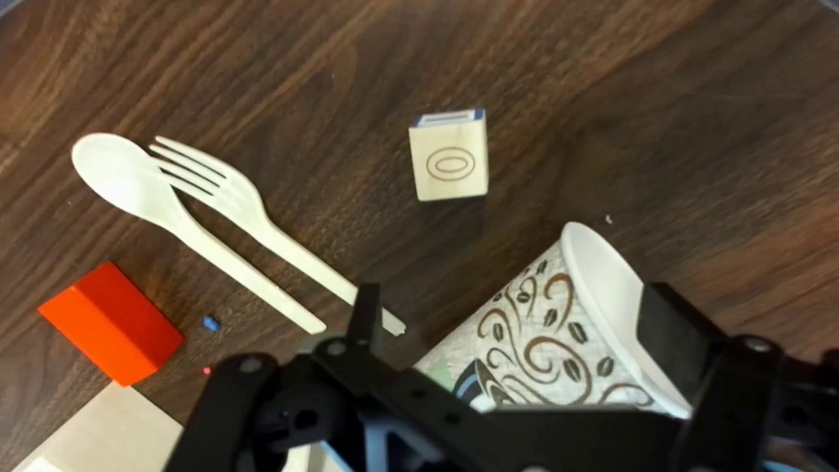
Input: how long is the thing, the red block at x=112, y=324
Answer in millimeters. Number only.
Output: 60
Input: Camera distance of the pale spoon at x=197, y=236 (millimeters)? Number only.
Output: 245
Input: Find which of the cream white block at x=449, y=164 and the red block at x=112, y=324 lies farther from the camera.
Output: red block
